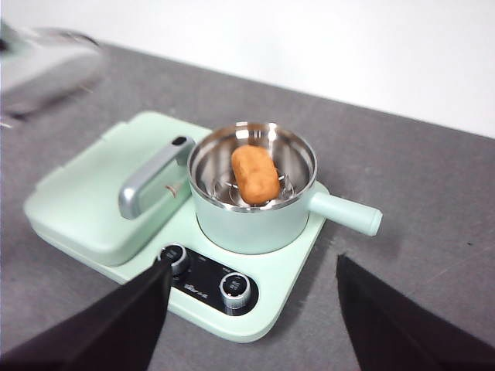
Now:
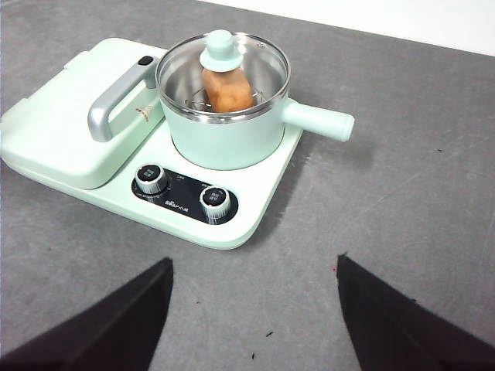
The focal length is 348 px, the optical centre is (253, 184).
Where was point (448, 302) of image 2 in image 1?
out of view
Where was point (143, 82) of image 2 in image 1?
[174, 160]
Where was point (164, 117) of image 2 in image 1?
[191, 195]
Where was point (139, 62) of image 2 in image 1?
[172, 142]
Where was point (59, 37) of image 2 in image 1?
[100, 103]
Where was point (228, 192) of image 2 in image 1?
[249, 280]
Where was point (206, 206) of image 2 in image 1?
[226, 295]
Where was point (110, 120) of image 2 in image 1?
[139, 198]
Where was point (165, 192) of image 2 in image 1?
[186, 274]
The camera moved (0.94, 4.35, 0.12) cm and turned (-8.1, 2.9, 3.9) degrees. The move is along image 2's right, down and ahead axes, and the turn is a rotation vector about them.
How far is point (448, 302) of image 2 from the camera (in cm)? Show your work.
Same point in image 1: out of view, so can't triangulate
Depth by eye ≈ 38.5 cm
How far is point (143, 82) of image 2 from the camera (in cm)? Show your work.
Same point in image 1: (174, 160)
Lens distortion: small
Corrected for the turn = (174, 160) rotated by (8.1, -2.9, -3.9) degrees = (150, 115)
Disparity in y = 115 − 82 = 33 px
Pixels from centre = 115 − 184 = -69 px
Depth = (focal length × move down − pixels from centre × move ahead) ÷ disparity = (348 × 4.35 − (-69) × 0.12) ÷ 33 = (1513.8 − (-8.28)) ÷ 33 = 1522.08 ÷ 33 = 46.1 cm
